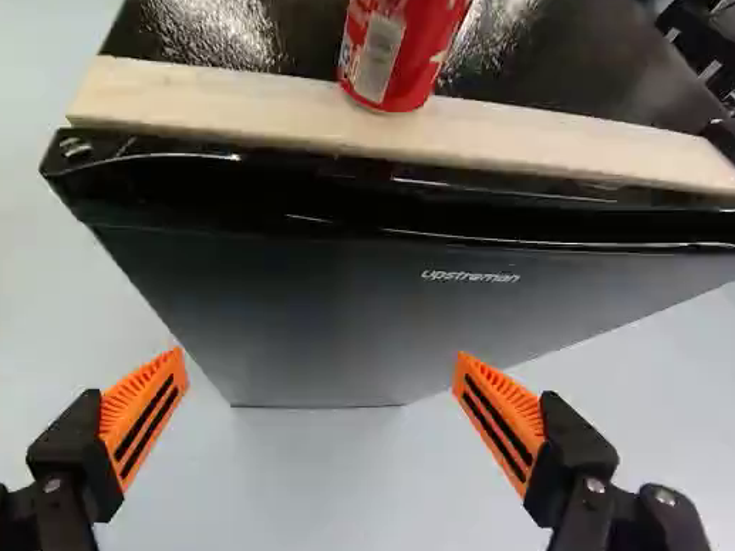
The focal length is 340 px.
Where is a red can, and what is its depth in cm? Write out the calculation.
Location: (417, 16)
Endpoints: (348, 6), (459, 25)
Size in pixels = √((459 - 348)² + (25 - 6)²) = 113 px
True size ≈ 5.4 cm
Distance from the camera = focal length × true size / size in pixels = 340 × 5.4 / 113 = 16.2 cm
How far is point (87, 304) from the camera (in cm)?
92.8
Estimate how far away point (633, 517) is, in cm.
9.9
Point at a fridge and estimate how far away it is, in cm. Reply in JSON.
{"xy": [297, 287], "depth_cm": 24.9}
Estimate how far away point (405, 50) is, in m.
0.16
